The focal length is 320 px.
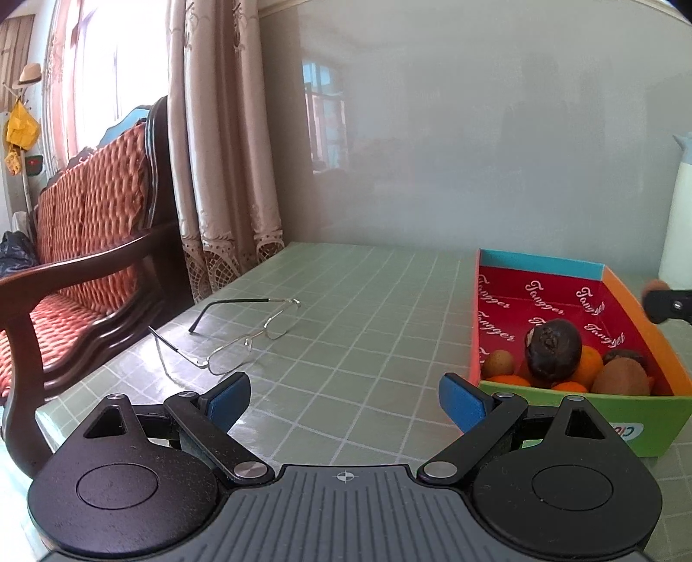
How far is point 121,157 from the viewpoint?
637mm

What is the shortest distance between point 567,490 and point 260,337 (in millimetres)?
304

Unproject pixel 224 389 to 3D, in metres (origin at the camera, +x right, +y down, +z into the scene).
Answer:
(-0.047, 0.034, 0.114)

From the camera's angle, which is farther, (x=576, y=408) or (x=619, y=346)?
(x=619, y=346)

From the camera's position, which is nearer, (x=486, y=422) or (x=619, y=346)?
(x=486, y=422)

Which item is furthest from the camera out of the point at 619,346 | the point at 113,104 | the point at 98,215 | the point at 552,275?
the point at 113,104

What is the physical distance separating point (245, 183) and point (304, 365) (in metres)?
0.47

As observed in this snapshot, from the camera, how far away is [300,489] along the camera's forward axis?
0.06 m

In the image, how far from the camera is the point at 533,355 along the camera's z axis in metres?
0.19

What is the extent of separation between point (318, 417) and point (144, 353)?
0.21 metres

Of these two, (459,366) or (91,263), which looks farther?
(91,263)

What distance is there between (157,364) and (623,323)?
468mm

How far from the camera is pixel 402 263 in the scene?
0.48m

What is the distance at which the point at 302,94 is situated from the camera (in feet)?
1.79

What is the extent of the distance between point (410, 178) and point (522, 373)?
425mm

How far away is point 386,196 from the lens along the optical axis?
1.874 ft

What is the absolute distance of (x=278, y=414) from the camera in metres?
0.22

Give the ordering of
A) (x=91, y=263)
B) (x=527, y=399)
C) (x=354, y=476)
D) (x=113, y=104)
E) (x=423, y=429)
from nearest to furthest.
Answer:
(x=354, y=476) < (x=527, y=399) < (x=423, y=429) < (x=91, y=263) < (x=113, y=104)

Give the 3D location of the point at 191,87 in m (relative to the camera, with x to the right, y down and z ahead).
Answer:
(-0.286, -0.392, 0.453)

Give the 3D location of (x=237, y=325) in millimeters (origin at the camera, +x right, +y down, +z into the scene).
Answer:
(-121, 29, 344)

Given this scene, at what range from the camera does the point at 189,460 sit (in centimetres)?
6.0

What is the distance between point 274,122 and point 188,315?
454mm

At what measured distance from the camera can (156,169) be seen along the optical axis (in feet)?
1.97
